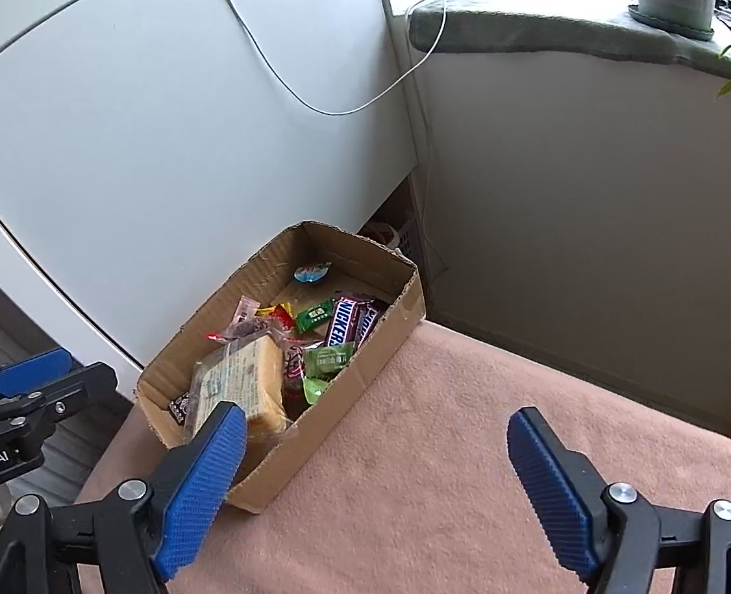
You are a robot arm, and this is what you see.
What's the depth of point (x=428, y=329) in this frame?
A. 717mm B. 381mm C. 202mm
B.
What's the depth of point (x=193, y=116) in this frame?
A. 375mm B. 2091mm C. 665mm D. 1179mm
A.
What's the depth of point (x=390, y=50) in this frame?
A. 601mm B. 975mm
A.
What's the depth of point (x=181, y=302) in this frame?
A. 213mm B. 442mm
B.
